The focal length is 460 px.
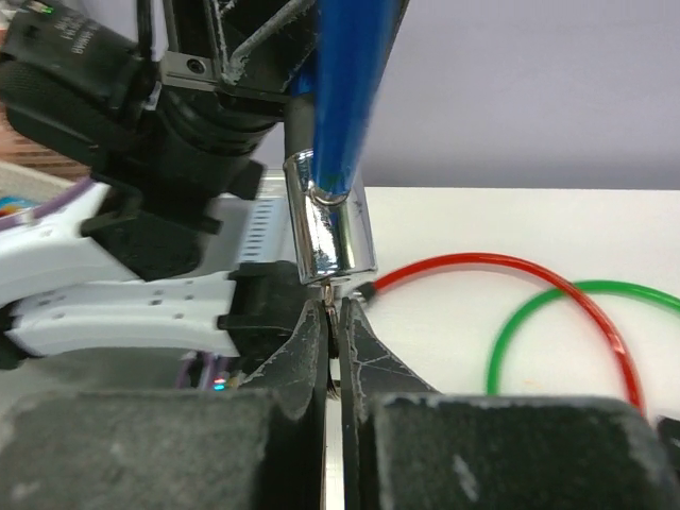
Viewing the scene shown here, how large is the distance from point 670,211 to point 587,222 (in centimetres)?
10.6

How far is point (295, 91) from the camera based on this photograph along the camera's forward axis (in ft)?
0.512

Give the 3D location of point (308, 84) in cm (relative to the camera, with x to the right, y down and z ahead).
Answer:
(-1.0, -5.7, 15.4)

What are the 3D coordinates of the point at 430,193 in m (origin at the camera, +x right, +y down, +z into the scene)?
(0.126, -0.085, 0.636)

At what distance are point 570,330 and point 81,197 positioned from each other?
47.3 centimetres

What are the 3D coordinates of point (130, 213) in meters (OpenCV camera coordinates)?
(-0.121, -0.024, 0.264)

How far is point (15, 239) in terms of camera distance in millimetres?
314

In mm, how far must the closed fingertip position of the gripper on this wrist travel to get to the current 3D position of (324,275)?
20

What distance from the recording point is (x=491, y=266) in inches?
21.66

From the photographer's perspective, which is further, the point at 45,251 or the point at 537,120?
the point at 537,120

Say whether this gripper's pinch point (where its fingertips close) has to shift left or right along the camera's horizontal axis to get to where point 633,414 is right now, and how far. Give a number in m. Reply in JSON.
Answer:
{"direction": "right", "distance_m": 0.023}

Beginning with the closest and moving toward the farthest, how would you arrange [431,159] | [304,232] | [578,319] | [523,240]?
[304,232] < [578,319] < [523,240] < [431,159]

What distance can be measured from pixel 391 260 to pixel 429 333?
0.356 ft

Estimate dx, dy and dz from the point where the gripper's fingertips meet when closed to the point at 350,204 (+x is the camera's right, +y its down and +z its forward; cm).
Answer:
(0.4, -3.2, -1.4)

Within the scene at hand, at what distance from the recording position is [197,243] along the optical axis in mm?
279

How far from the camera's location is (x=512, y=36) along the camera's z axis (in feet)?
1.649

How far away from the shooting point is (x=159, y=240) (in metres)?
0.278

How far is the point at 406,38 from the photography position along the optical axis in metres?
0.519

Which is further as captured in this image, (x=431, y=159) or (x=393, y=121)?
(x=431, y=159)

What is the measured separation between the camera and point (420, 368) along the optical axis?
0.479 metres

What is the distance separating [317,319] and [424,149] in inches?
21.81

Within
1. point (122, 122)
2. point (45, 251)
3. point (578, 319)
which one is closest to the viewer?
point (122, 122)

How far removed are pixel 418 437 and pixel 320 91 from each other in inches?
2.83

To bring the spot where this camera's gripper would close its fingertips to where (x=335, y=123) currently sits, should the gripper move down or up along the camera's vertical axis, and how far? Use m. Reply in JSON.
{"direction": "up", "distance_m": 0.044}

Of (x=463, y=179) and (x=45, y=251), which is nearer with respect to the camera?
(x=45, y=251)

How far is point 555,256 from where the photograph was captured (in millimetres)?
550

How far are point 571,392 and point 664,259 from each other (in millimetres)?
218
